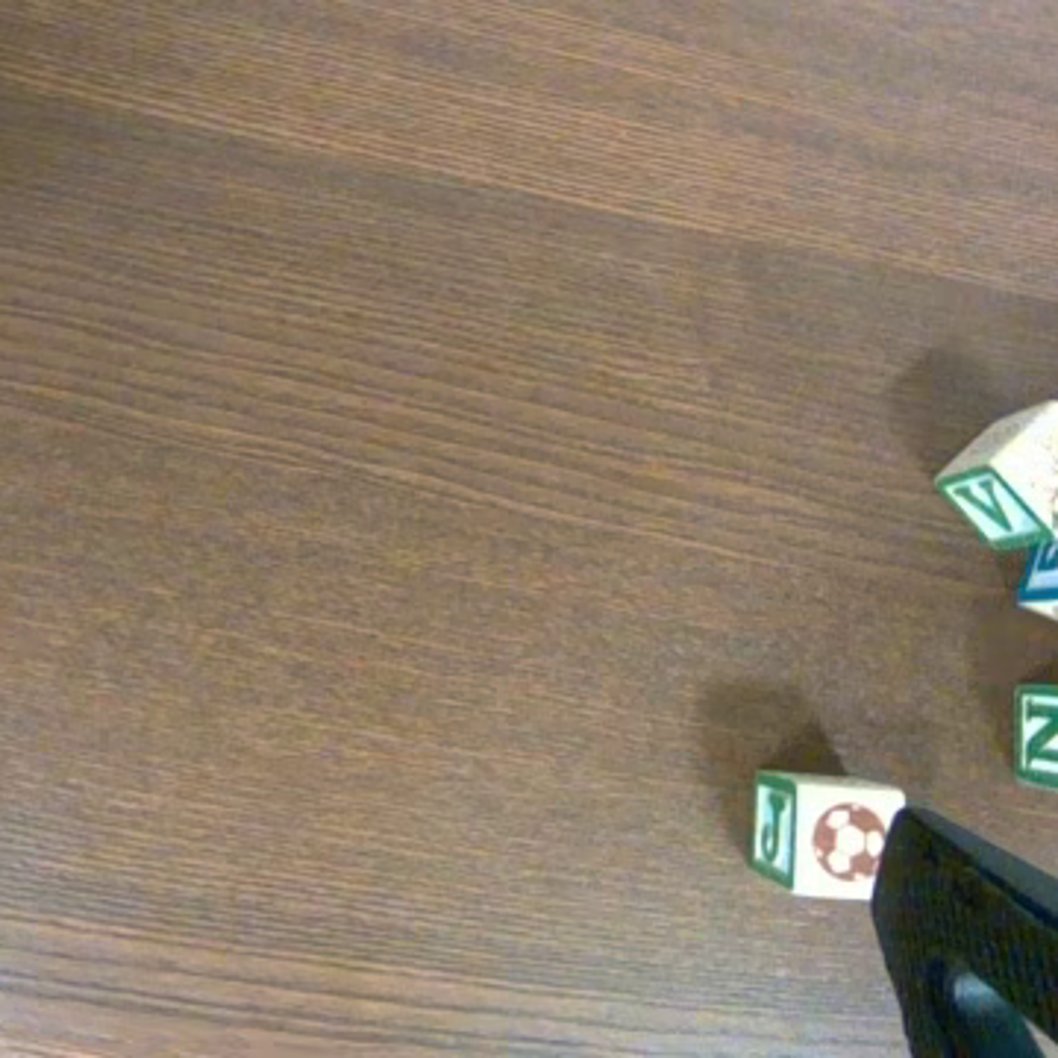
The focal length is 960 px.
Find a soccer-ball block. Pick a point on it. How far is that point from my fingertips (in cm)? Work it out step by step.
Where the fingertips would meet: pixel (407, 869), depth ≈ 9.5 cm
Soccer-ball block: pixel (821, 812), depth ≈ 25.9 cm
Forward = object depth − fingertip depth = 25.9 − 9.5 = 16.4 cm
Right of the fingertips ≈ 11.1 cm
Down from the fingertips ≈ 4.3 cm
Straight-line distance = √(forward² + right² + down²) = √(16.4² + 11.1² + 4.3²) = 20.3 cm
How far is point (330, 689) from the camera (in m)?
0.29
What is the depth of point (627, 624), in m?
0.29
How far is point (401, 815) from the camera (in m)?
0.28
